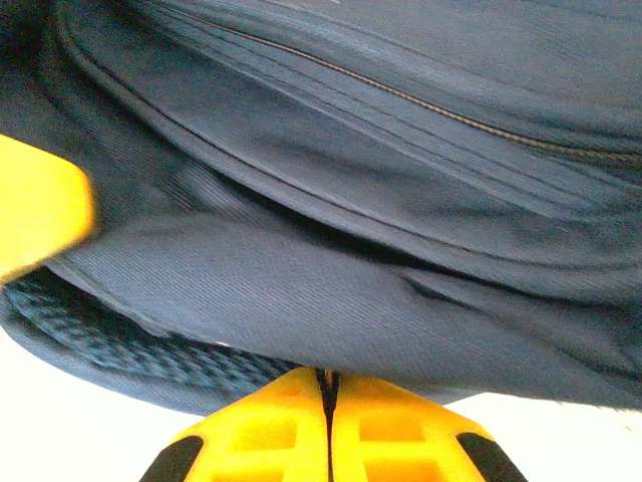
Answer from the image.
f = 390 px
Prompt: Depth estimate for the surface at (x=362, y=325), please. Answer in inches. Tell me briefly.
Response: The surface at (x=362, y=325) appears at a camera distance of 3.0 inches.

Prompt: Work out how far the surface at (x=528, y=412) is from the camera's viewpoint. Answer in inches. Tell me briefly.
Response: From the viewpoint of this photo, the surface at (x=528, y=412) is 6.2 inches away.

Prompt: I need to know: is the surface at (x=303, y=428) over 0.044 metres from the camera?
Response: Yes.

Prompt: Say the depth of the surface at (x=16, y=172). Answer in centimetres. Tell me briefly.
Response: The camera sees the surface at (x=16, y=172) at a depth of 7.0 centimetres.

